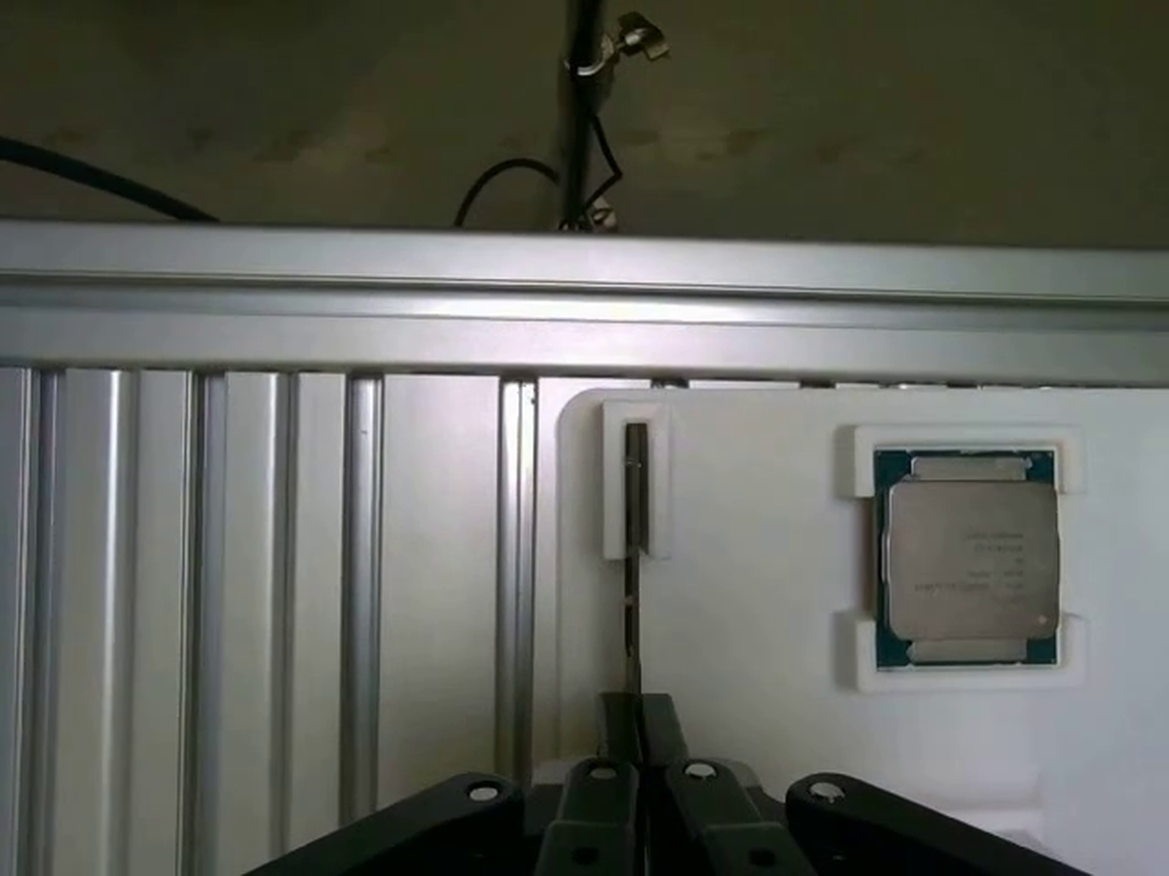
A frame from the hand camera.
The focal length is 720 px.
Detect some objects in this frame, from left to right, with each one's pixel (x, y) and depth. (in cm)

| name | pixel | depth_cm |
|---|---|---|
| black metal pole | [579, 95] | 38.7 |
| white plastic tray | [753, 614] | 18.2 |
| silver green computer processor | [968, 541] | 17.2 |

